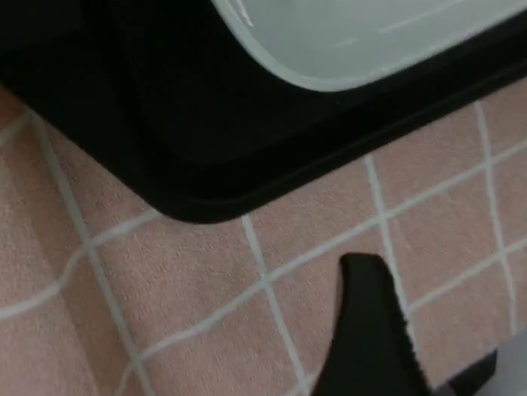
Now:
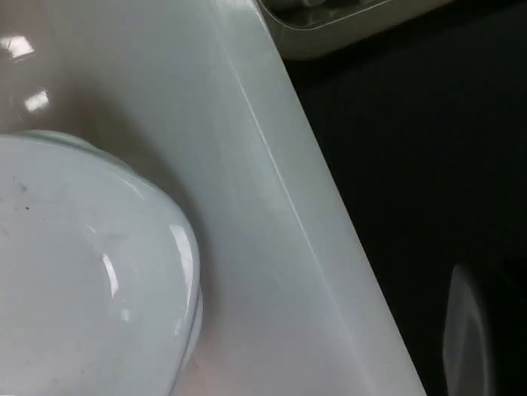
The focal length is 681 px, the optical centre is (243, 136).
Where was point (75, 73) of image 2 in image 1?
out of view
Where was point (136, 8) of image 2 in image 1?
out of view
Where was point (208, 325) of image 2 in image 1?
out of view
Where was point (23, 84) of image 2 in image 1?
out of view
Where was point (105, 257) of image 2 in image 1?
out of view
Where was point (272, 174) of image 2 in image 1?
out of view
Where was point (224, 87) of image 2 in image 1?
out of view
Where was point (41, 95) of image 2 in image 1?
out of view
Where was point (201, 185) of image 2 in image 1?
out of view
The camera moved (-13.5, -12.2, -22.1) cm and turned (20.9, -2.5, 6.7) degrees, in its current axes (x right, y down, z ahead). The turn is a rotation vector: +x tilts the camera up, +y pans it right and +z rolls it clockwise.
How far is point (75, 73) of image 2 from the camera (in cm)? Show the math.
Same point in image 1: out of view, so can't triangulate
Depth by eye: about 33.5 cm
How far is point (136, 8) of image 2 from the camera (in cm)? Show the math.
Same point in image 1: out of view, so can't triangulate
Depth by eye: about 25.3 cm
